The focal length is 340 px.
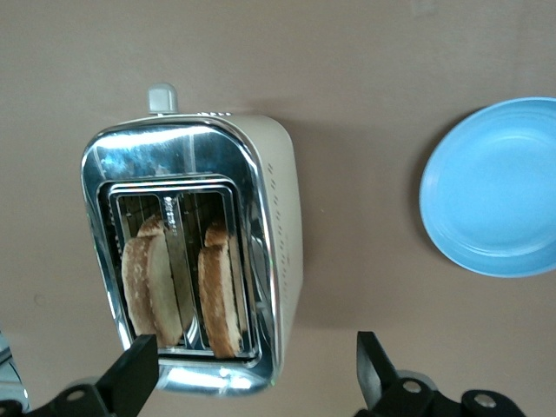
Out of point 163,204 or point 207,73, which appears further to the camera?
point 207,73

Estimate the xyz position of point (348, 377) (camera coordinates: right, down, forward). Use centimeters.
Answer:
(10.0, 24.2, 49.1)

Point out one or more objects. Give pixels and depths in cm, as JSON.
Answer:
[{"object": "blue plate", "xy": [500, 200], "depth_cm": 38.0}, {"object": "toaster", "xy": [283, 218], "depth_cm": 30.0}]

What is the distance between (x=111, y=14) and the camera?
40.3cm

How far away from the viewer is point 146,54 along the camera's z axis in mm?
410

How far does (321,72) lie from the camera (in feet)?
1.258

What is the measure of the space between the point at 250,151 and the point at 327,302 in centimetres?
29.1

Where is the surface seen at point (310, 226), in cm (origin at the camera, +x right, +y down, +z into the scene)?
(3.8, 1.8, 43.6)

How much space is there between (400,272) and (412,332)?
0.299ft

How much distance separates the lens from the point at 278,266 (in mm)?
274

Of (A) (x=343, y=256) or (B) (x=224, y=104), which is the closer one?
(B) (x=224, y=104)

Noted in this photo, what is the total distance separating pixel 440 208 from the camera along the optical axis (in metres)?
0.390

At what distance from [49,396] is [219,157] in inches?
25.42

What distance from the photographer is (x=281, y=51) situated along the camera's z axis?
384 mm

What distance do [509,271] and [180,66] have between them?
0.464m

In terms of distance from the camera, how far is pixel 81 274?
51.8cm

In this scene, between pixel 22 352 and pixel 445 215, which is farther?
pixel 22 352

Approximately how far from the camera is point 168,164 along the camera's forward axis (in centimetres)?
24.6
